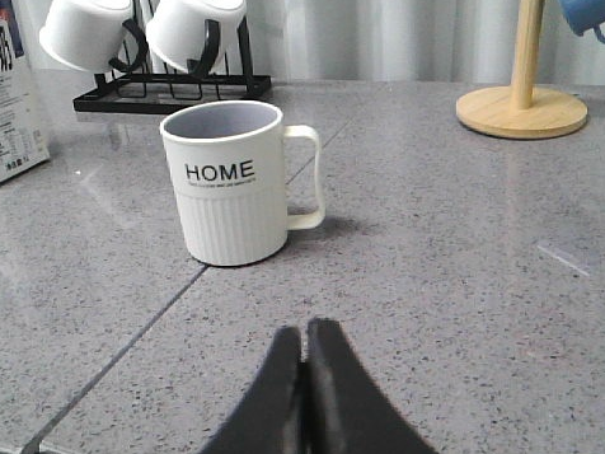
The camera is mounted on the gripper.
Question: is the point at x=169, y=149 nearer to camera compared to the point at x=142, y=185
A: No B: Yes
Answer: B

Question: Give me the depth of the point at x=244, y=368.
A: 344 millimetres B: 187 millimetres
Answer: A

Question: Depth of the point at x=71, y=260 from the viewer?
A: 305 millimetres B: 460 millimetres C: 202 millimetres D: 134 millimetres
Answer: B

